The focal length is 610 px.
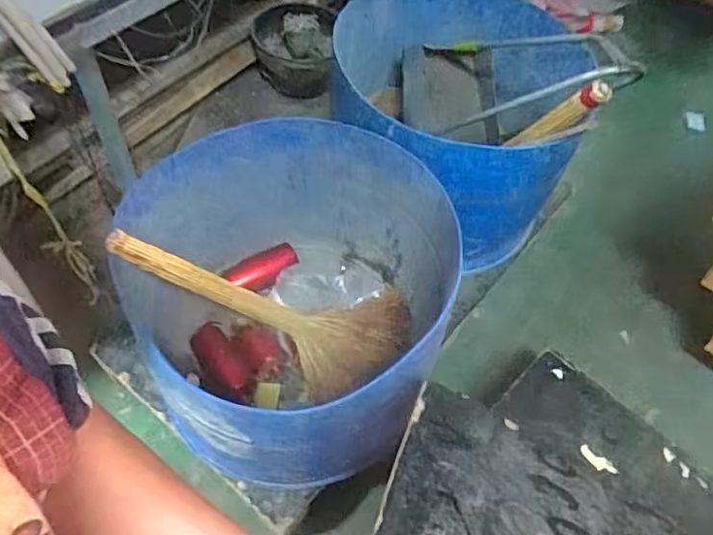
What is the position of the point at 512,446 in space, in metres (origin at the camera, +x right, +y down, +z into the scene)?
(0.223, 0.255, 0.860)

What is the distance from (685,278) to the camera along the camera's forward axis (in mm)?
1667

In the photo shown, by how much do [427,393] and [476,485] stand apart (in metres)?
0.201

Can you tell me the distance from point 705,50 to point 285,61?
5.176 feet

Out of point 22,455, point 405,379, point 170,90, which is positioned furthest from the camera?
point 170,90

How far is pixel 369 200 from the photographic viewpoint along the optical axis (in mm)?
1286

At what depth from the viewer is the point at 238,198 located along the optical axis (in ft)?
4.280

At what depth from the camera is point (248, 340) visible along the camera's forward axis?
1300 millimetres

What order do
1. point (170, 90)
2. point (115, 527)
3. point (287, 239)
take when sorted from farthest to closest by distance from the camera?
point (170, 90)
point (287, 239)
point (115, 527)

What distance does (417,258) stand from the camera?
1310 millimetres

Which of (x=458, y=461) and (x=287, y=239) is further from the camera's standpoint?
(x=287, y=239)

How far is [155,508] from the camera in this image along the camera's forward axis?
0.413 m

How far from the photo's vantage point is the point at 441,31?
1.436 metres

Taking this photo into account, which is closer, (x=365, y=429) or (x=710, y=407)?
(x=365, y=429)

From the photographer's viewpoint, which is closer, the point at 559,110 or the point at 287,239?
the point at 559,110

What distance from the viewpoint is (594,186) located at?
189.2cm

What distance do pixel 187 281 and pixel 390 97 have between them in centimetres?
74.0

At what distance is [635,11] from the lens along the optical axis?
7.402ft

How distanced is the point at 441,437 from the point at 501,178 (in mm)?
592

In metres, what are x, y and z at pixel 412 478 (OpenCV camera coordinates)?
(0.061, 0.232, 0.667)

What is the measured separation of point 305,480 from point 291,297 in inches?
14.77

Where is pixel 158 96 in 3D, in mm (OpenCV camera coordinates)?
(-554, -478, 1703)

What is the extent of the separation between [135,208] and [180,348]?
377mm
